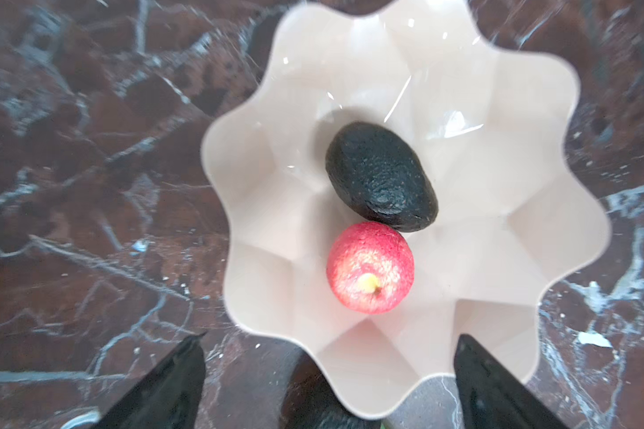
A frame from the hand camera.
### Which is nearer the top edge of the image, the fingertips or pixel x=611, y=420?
the fingertips

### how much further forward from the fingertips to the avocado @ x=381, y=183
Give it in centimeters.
approx. 11.2 cm

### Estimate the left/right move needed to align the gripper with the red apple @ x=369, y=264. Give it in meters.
right: 0.027 m

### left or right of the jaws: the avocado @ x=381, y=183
right

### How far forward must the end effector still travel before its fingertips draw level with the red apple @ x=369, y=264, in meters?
approx. 0.082 m

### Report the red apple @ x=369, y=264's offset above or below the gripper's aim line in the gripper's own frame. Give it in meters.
down: 0.037 m

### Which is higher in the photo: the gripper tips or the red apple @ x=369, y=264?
the red apple @ x=369, y=264

